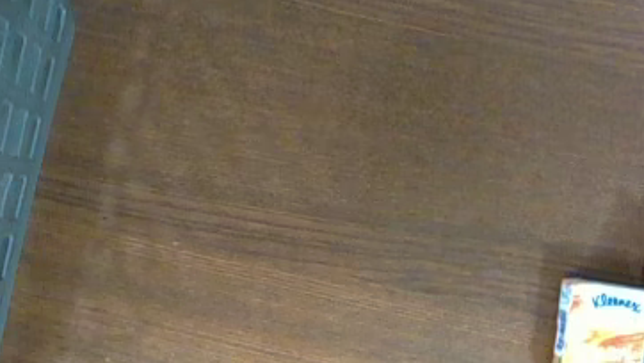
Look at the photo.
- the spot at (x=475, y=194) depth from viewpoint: 15.3 in
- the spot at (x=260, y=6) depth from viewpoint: 15.6 in
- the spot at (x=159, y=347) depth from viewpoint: 14.7 in
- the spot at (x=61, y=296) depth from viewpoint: 14.7 in
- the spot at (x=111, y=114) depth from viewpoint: 15.2 in
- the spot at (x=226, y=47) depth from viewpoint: 15.5 in
